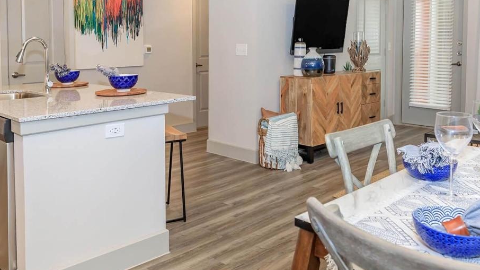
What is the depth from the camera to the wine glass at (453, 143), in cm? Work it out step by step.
Opposite edges: (453, 111), (453, 195)
Physical size parallel to the image plane ≈ 24.8 cm
Size in pixels = 195 - 111 = 84 px
Focal length ≈ 540 px
Distance from the camera = focal length × physical size / size in pixels = 540 × 24.8 / 84 = 159.4 cm
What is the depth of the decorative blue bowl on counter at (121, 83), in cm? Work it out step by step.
Opposite edges: (107, 78), (138, 78)
Physical size parallel to the image plane ≈ 18.0 cm
Size in pixels = 138 - 107 = 31 px
Distance from the camera = focal length × physical size / size in pixels = 540 × 18.0 / 31 = 313.5 cm
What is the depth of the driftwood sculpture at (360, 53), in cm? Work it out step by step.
Opposite edges: (360, 40), (360, 71)
Physical size parallel to the image plane ≈ 36.4 cm
Size in pixels = 71 - 40 = 31 px
Distance from the camera = focal length × physical size / size in pixels = 540 × 36.4 / 31 = 634.1 cm
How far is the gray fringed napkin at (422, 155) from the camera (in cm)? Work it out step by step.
Opposite edges: (398, 153), (446, 153)
Physical size parallel to the image plane ≈ 14.9 cm
Size in pixels = 446 - 398 = 48 px
Distance from the camera = focal length × physical size / size in pixels = 540 × 14.9 / 48 = 167.6 cm
